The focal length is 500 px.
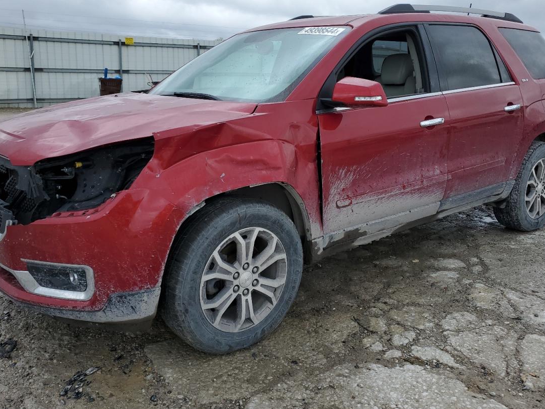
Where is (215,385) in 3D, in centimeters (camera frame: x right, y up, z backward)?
(-26, -82, -229)

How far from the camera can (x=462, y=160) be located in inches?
134

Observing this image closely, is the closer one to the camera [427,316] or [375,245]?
[427,316]

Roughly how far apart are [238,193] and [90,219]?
0.74m

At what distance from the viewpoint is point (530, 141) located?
12.9 feet

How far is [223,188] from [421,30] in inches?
76.3

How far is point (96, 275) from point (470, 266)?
2.66 metres

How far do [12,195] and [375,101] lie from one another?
179cm

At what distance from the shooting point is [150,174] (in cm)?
208

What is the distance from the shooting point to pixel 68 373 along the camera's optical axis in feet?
7.76

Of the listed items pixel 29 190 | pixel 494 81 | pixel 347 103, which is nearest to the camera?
pixel 29 190

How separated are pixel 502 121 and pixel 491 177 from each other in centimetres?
42

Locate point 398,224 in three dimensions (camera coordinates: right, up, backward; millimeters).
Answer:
(818, -129, -3211)

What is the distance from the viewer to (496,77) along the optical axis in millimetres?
3701

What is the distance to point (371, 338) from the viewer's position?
264cm

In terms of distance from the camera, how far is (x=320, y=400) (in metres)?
2.17

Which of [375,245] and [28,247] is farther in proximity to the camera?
[375,245]

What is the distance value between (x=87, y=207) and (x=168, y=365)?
0.89 meters

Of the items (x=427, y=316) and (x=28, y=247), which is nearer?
(x=28, y=247)

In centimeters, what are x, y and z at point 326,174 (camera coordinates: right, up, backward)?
(29, 16, -267)

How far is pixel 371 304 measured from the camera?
304 centimetres

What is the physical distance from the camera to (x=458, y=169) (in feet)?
11.1

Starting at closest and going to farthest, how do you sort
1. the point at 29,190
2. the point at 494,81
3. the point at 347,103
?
the point at 29,190
the point at 347,103
the point at 494,81
